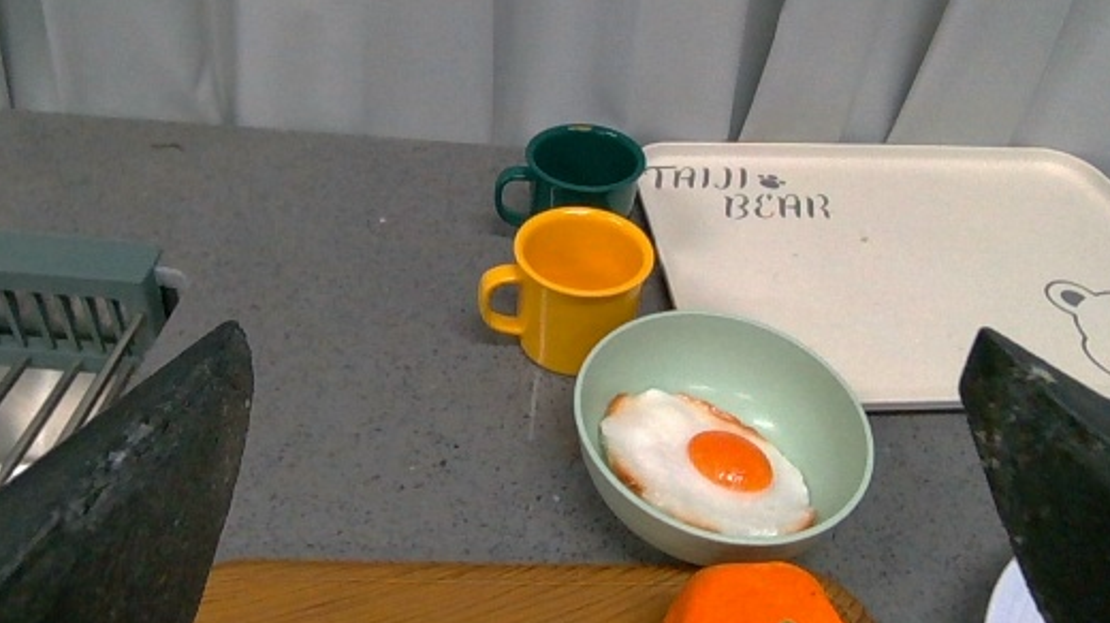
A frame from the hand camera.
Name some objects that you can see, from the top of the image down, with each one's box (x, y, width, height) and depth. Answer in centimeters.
1. dark green mug: [495, 124, 152, 102]; 56.9 cm
2. yellow mug: [478, 207, 177, 169]; 49.7 cm
3. light green bowl: [574, 312, 299, 253]; 43.3 cm
4. fried egg: [600, 388, 215, 150]; 39.5 cm

